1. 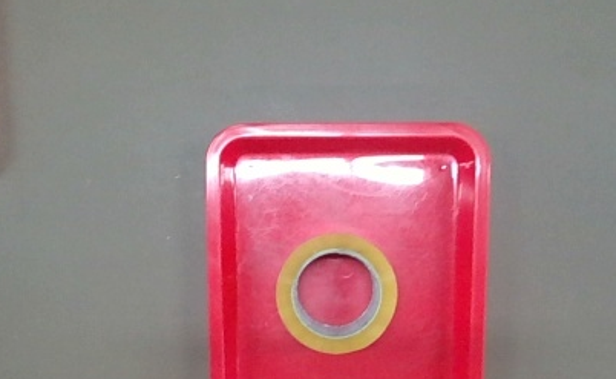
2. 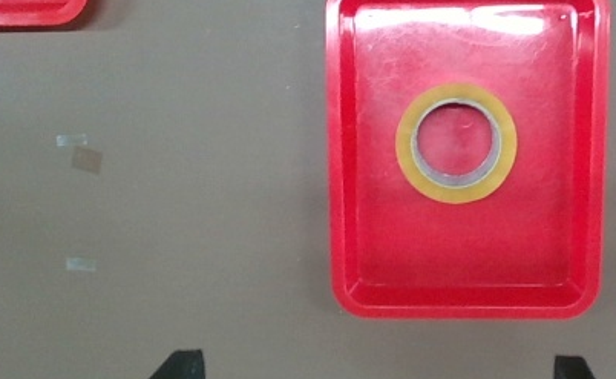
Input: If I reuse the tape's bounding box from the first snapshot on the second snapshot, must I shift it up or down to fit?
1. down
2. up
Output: 2
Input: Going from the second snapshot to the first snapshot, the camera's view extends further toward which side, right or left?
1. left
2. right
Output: 2
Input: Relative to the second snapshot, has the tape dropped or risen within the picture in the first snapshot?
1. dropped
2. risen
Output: 1
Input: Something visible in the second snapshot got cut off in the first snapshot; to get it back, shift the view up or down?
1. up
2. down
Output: 2
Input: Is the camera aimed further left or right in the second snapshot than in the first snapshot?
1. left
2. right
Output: 1
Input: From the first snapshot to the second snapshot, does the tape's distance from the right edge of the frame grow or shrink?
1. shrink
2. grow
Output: 1
